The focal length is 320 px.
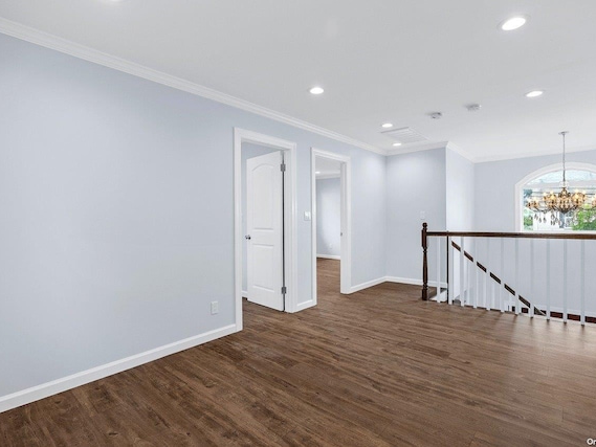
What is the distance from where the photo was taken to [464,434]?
177 cm

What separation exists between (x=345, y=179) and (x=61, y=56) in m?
3.67

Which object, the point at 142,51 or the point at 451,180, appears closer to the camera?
the point at 142,51

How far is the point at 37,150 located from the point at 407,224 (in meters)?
5.13

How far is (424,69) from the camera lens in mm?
2741

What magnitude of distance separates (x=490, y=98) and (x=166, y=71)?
3257mm

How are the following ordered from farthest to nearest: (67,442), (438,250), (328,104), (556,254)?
(556,254) > (438,250) > (328,104) > (67,442)

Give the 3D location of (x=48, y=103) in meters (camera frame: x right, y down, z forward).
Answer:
(-1.74, -0.84, 2.32)

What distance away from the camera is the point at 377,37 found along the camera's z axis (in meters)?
2.26

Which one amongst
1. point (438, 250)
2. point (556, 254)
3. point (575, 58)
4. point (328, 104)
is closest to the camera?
point (575, 58)

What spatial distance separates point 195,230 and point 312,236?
1.76 m

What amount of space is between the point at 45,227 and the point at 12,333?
2.33 ft

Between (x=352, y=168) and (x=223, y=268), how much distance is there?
280 cm

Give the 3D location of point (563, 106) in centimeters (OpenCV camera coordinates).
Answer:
(303, -134, 362)

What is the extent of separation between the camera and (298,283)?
13.8 feet

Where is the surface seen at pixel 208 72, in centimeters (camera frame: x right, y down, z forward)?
(-77, -132, 285)

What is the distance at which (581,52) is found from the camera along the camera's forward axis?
2423 millimetres

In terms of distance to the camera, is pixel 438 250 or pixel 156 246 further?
pixel 438 250

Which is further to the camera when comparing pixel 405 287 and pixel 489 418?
pixel 405 287

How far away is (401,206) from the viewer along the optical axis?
19.1 ft

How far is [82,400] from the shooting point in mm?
2244

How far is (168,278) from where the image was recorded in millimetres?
2933

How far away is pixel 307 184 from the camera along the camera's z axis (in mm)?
4346
